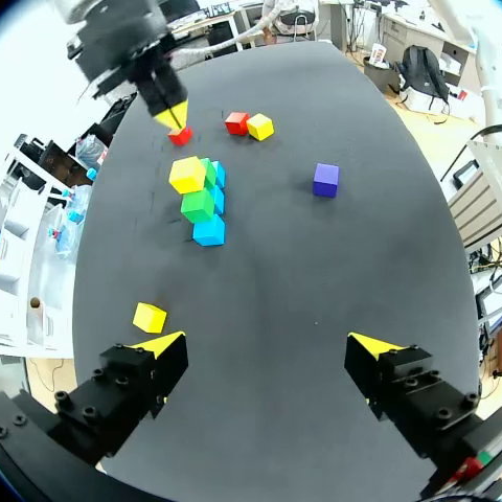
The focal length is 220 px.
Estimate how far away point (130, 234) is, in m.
0.321
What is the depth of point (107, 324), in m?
0.281
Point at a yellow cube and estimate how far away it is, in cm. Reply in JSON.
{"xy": [188, 172], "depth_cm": 21.6}
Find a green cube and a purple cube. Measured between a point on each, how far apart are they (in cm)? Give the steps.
Green cube: at (198, 203), depth ≈ 23.6 cm
Purple cube: at (325, 180), depth ≈ 25.0 cm
Gap in the image plane ≈ 15.3 cm
Depth gap = 25.0 - 23.6 = 1.4 cm
Straight-line distance = sqrt(gap in the image plane^2 + depth gap^2) = sqrt(15.3^2 + 1.4^2) = 15.4 cm
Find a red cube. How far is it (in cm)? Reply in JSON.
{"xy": [235, 122], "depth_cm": 31.3}
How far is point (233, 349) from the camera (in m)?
0.242
